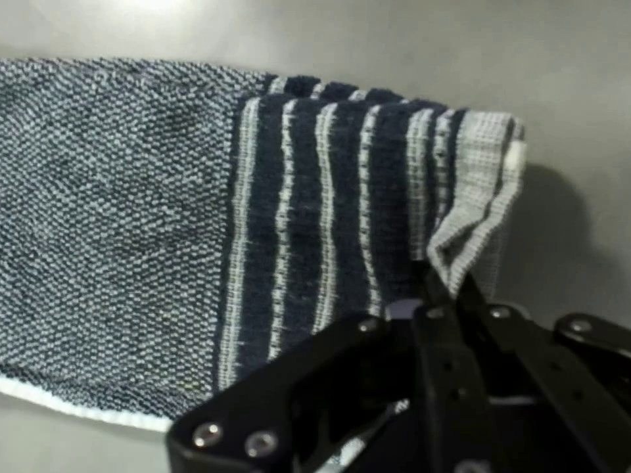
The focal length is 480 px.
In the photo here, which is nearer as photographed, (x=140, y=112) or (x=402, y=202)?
(x=402, y=202)

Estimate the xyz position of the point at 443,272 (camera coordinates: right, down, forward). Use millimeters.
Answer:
(41, 12, 152)

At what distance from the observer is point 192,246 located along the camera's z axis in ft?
0.684

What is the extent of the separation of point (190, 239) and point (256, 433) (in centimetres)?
13.3

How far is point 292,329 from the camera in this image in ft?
0.643

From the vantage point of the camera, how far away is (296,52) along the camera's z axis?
0.748 ft

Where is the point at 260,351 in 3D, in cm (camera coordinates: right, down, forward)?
(-2.2, 4.7, 20.0)

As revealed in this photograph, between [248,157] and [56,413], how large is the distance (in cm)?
17.8

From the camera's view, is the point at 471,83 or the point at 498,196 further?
the point at 471,83

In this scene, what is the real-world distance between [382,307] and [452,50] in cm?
11.7

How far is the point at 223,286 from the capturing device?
0.205m

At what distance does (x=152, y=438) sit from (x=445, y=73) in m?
0.224

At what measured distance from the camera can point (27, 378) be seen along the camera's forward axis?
22.9 centimetres

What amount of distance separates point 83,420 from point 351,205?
0.190m

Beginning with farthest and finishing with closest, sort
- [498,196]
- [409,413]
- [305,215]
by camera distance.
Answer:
[305,215] > [498,196] > [409,413]

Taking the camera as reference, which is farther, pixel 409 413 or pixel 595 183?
pixel 595 183

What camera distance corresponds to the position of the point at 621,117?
0.186 m

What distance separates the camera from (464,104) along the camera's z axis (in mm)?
205

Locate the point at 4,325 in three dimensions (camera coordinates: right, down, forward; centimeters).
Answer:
(-13.7, 4.0, 22.6)

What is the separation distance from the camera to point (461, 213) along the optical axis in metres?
0.154

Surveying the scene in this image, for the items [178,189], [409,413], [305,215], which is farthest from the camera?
[178,189]

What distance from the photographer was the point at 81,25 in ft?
0.868

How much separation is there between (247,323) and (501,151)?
12.0 cm
